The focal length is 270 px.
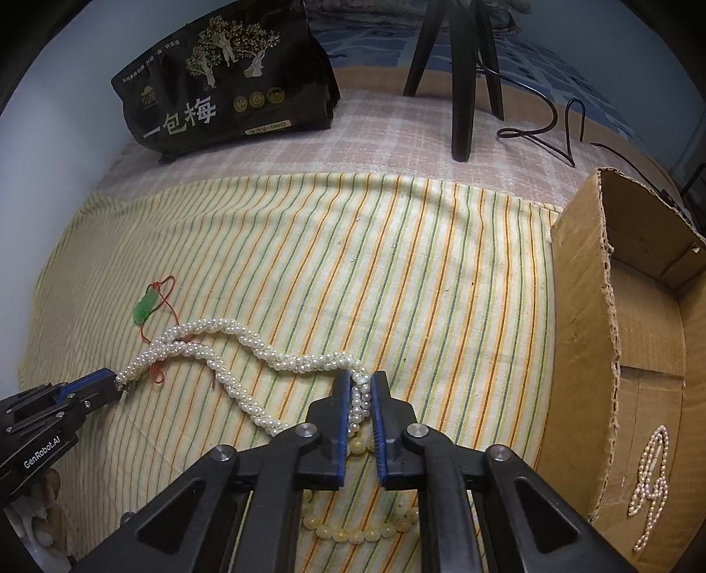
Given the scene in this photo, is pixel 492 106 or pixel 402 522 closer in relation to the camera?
pixel 402 522

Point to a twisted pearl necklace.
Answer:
(265,351)

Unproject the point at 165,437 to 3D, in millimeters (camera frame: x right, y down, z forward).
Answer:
(-115, 79, 120)

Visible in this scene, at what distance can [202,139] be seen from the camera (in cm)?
21.2

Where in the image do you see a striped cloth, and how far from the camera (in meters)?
(397,273), 0.141 meters

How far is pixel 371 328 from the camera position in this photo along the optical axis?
132 mm

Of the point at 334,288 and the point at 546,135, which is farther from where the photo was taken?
the point at 546,135

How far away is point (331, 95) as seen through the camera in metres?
0.20

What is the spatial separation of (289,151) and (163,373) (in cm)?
19.9

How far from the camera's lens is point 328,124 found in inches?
8.28

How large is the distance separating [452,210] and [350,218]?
62mm

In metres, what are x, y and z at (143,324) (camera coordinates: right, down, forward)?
(-0.152, 0.013, 0.151)

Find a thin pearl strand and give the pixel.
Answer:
[650, 480]

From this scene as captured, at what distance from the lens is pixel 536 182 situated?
6.42 inches

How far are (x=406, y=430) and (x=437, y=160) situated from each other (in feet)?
0.61

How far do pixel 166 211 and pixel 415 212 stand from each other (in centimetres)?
21.1

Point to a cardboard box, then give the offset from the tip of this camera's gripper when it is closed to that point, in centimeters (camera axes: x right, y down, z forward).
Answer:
(582,309), offset (9.2, -3.5, -4.6)

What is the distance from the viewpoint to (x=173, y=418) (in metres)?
0.12

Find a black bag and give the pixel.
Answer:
[230, 79]

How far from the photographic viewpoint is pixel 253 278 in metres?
0.15

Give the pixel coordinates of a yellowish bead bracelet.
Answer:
(358, 535)

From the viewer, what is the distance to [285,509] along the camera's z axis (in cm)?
4.3

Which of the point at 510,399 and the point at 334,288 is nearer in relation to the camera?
the point at 510,399
